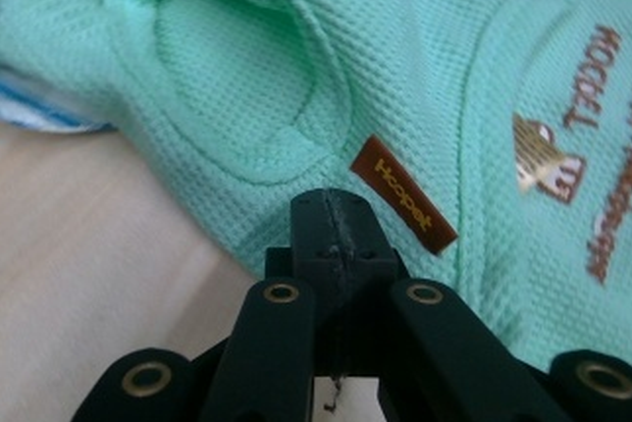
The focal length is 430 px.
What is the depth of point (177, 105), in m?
0.10
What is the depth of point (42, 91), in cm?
11.6
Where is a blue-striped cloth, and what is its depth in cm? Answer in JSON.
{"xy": [14, 99], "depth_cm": 11.8}
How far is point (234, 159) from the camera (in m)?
0.10
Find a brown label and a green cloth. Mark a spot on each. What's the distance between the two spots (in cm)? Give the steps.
Brown label: at (375, 165), depth: about 9.4 cm
Green cloth: at (246, 65), depth: about 10.6 cm
Difference across the image: about 3.9 cm
Depth difference = 10.6 - 9.4 = 1.2 cm
Total distance = sqrt(difference across the image^2 + depth difference^2) = sqrt(3.9^2 + 1.2^2) = 4.1 cm
